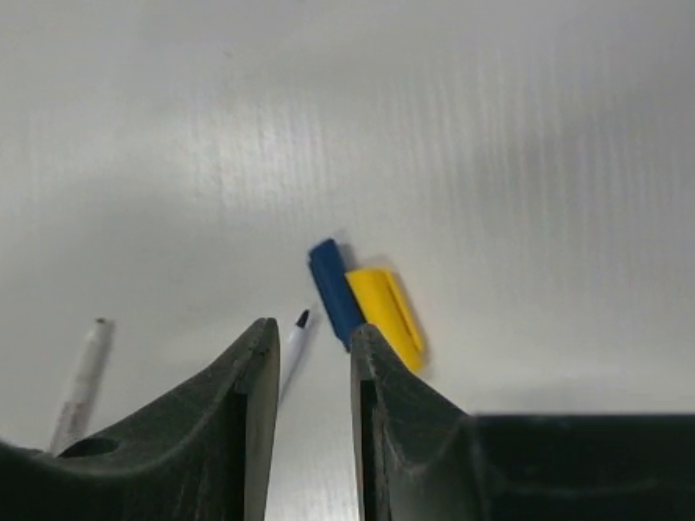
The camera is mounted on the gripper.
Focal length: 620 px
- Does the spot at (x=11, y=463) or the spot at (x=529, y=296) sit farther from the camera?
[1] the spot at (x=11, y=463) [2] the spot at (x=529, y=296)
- 2
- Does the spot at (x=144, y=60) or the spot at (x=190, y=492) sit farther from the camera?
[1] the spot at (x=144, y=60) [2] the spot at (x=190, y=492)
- 1
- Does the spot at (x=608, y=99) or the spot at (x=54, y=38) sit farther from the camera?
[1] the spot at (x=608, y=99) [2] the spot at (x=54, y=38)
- 2
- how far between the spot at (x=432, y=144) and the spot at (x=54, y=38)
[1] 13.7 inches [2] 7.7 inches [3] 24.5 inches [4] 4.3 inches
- 2
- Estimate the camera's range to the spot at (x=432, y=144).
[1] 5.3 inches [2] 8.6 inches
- 2
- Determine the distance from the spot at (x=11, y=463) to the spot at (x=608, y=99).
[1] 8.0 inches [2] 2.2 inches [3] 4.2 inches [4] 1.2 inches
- 1
